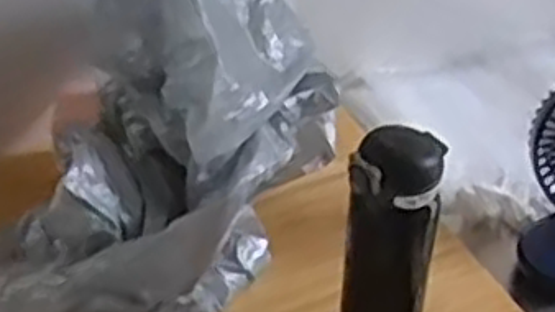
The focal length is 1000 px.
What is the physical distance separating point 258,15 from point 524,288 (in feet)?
1.179

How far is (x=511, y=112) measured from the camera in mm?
1143

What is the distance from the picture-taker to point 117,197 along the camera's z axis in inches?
29.70

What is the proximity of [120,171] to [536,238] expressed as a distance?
39.9 centimetres

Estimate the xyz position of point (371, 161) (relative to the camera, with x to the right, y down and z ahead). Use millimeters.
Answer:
(64, 4, 679)

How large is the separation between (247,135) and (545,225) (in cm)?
32.6

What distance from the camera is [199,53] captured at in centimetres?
75.0

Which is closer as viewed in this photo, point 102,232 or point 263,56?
point 102,232

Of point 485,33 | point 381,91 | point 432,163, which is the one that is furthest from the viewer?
point 485,33

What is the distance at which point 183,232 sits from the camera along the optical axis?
72.7 cm

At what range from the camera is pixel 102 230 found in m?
0.734

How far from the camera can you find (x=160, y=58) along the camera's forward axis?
2.599 feet

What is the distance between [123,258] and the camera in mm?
727

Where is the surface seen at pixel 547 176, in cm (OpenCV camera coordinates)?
(24.4, 1.9, 90.9)

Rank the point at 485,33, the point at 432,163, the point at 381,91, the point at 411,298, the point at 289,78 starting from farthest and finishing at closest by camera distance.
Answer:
the point at 485,33 → the point at 381,91 → the point at 289,78 → the point at 411,298 → the point at 432,163

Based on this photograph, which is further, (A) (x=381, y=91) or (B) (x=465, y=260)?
(A) (x=381, y=91)

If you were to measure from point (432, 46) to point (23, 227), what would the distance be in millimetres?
680

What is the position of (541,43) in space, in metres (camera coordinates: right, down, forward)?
(0.340, -0.145, 1.295)

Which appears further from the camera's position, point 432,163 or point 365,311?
point 365,311

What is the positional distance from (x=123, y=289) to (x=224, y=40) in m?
0.203

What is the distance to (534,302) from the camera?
93.3 centimetres

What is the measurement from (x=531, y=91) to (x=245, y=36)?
1.608 feet

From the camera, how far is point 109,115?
0.906 m
